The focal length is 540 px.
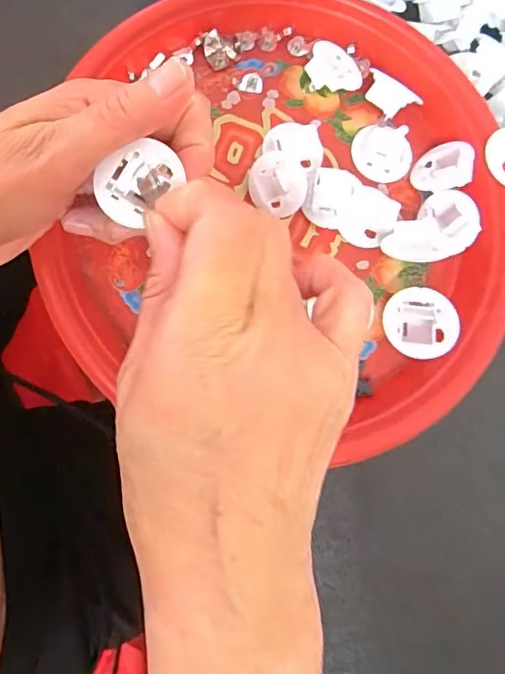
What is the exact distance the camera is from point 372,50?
283 millimetres

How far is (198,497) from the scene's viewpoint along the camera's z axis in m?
0.164

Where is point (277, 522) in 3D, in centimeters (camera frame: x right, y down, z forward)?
(0.3, 4.6, 17.5)

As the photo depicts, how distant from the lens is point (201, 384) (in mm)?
149

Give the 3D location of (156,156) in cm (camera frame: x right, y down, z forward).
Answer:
(-3.6, -6.9, 18.1)

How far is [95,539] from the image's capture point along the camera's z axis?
485mm

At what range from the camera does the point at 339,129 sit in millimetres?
290

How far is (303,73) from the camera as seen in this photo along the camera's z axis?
0.925 feet

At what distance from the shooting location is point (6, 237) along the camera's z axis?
183 mm

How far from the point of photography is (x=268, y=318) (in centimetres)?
15.9

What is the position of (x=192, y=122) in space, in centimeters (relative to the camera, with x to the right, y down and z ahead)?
(-2.4, -8.5, 18.9)

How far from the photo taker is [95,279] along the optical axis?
0.879 feet
